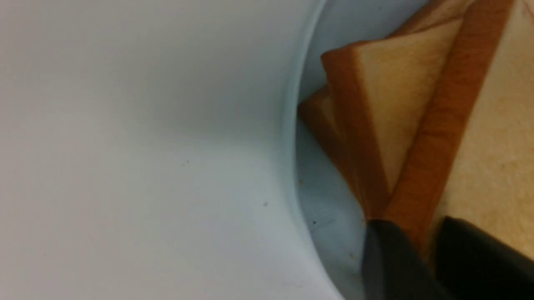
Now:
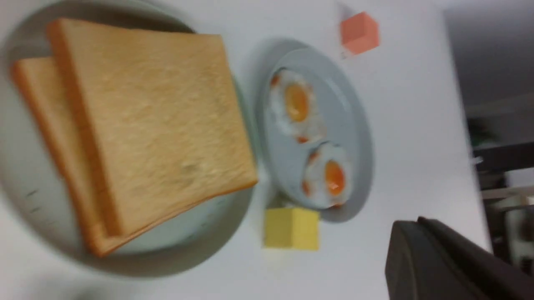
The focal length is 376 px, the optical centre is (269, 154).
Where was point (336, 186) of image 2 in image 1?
out of view
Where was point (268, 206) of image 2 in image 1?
out of view
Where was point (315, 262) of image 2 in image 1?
out of view
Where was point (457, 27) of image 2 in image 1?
out of view
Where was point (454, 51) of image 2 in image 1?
out of view
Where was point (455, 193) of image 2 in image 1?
out of view
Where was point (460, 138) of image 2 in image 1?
out of view
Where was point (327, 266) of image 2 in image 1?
out of view
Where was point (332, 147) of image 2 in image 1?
out of view
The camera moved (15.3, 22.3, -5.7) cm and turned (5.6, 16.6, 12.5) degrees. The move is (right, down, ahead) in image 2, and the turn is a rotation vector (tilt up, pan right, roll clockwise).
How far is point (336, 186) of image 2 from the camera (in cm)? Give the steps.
Same point in image 1: out of view, so can't triangulate
Estimated depth ≈ 40.8 cm
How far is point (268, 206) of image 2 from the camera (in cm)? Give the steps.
Same point in image 1: out of view, so can't triangulate
Estimated depth ≈ 34.1 cm
